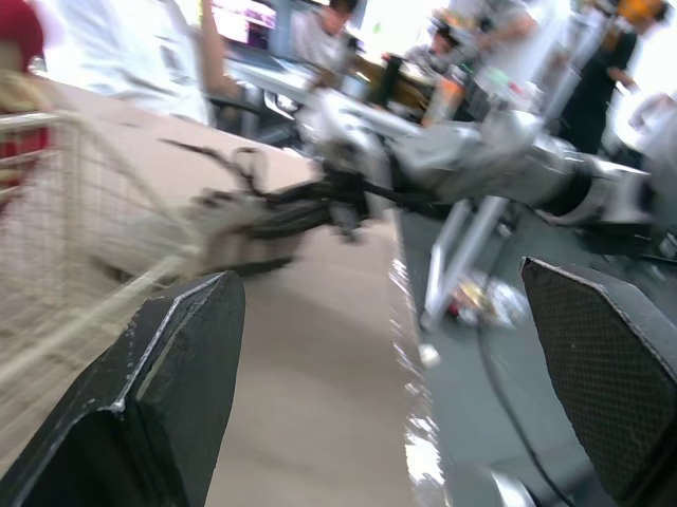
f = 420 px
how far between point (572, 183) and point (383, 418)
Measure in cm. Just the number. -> 25.0
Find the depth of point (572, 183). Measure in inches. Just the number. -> 13.9
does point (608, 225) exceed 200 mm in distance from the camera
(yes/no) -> Yes.
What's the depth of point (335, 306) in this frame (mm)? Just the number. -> 377
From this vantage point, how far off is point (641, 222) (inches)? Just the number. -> 13.1
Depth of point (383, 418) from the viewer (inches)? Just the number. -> 11.2
